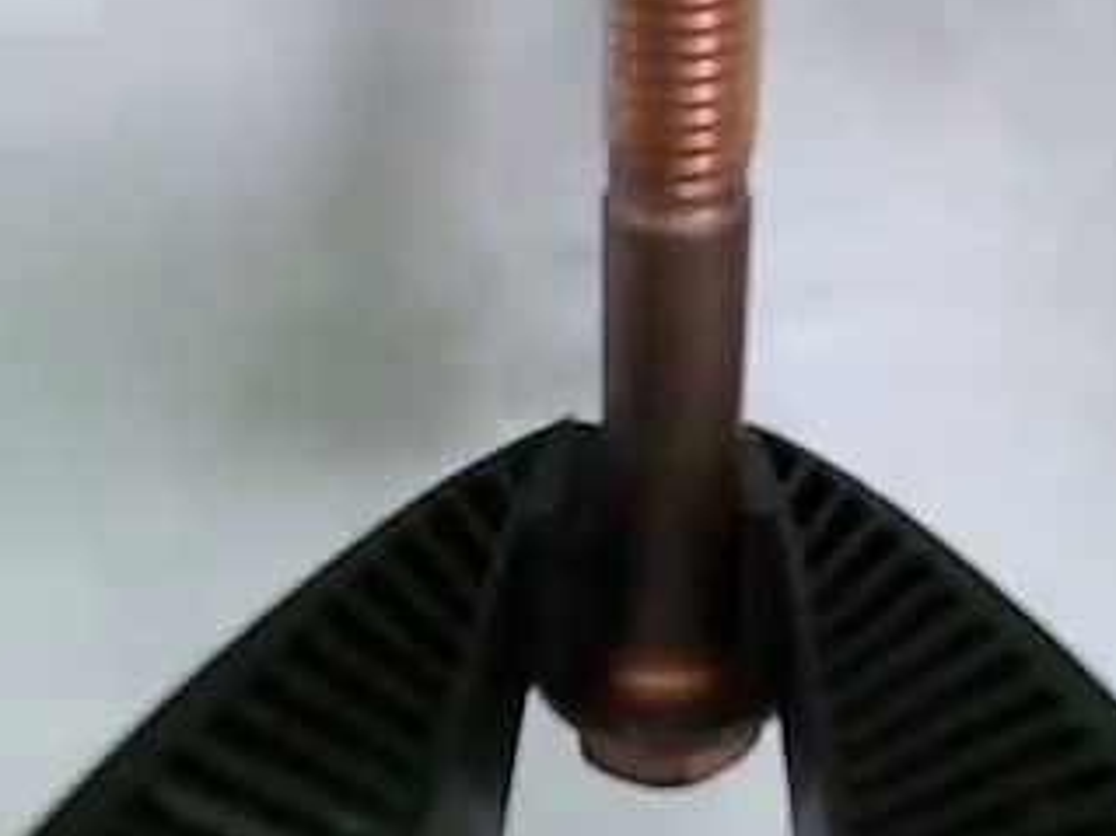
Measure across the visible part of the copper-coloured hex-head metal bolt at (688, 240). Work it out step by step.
Actual size ≈ 1.0 cm
Edge pixels: (605, 239), (745, 242)
Size in the image = sqrt((745 - 605)^2 + (242 - 239)^2) = 140 px
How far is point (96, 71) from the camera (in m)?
0.124
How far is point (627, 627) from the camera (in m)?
0.124
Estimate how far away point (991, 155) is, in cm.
14.0
